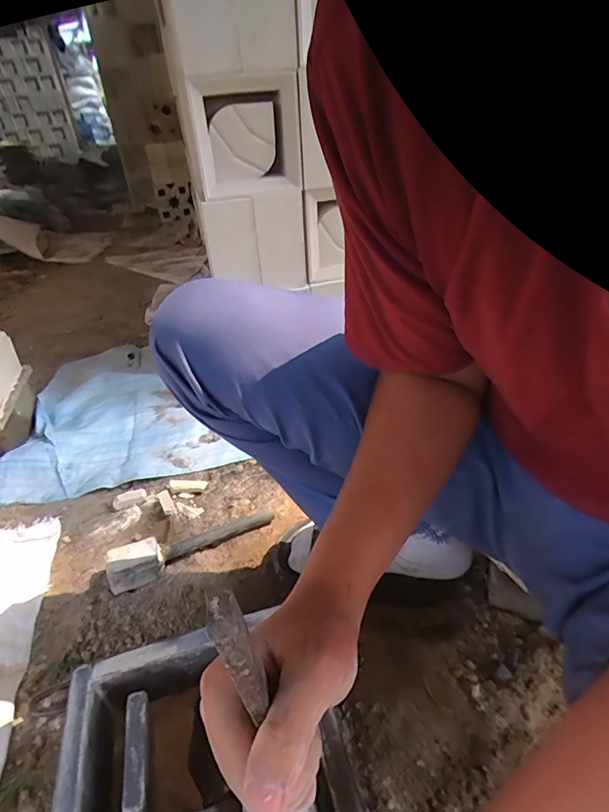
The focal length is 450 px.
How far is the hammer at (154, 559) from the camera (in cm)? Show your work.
Opposite edges: (105, 572), (273, 519)
Real size parallel to the image plane ≈ 28.3 cm
Apparent size = √((273 − 105)² + (572 − 519)²) = 176 px
Distance from the camera = focal length × real size ÷ apparent size = 450 × 28.3 ÷ 176 = 72.4 cm
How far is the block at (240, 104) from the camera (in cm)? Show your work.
Opposite edges: (181, 125), (299, 125)
Real size parallel to the image plane ≈ 23.6 cm
Apparent size = 299 − 181 = 118 px
Distance from the camera = focal length × real size ÷ apparent size = 450 × 23.6 ÷ 118 = 90.0 cm
